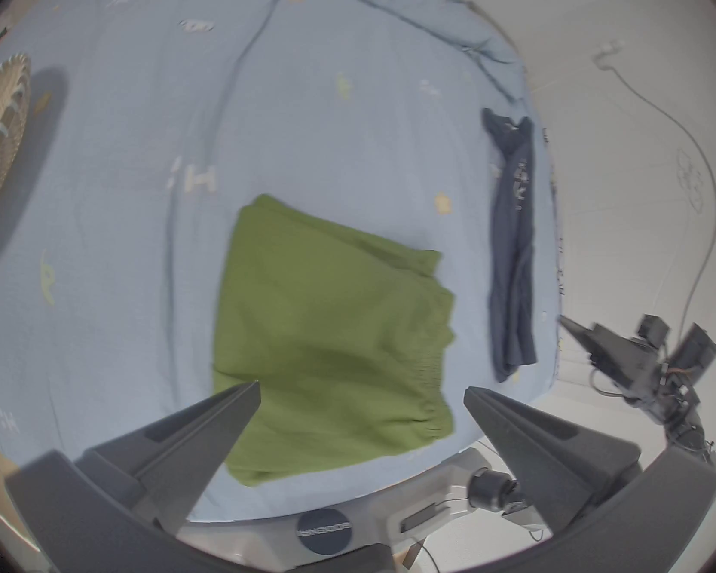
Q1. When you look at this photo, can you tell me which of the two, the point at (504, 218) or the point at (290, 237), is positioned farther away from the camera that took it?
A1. The point at (504, 218).

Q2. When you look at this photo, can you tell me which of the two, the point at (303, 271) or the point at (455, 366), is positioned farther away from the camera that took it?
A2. The point at (455, 366).

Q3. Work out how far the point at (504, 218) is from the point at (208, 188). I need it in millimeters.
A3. Approximately 498 mm.

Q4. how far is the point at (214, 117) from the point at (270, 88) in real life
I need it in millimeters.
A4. Approximately 77 mm.

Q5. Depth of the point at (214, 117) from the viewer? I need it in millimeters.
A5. Approximately 172 mm.

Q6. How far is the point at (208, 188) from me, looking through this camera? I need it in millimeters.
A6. Approximately 177 mm.

